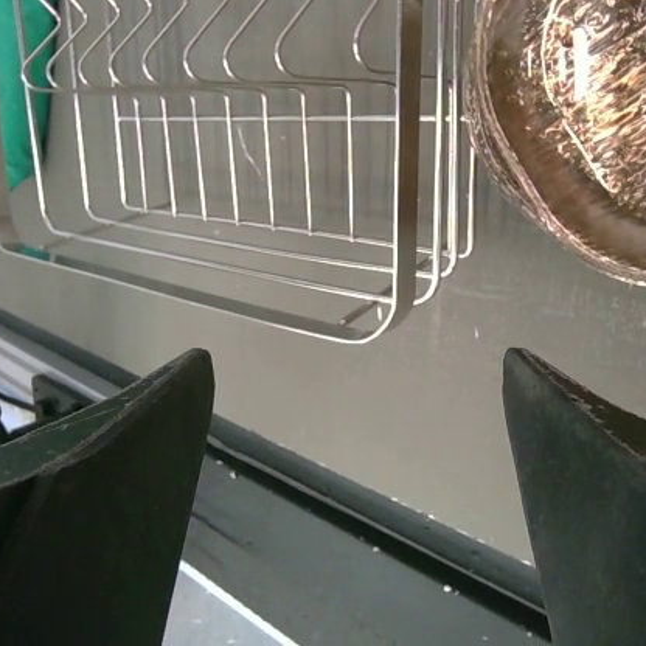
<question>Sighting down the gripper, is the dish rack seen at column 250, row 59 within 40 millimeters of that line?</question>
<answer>nope</answer>
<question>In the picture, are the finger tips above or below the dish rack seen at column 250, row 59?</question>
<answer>below</answer>
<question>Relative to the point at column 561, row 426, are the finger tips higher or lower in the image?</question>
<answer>higher</answer>
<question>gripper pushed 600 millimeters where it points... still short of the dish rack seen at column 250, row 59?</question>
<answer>nope</answer>
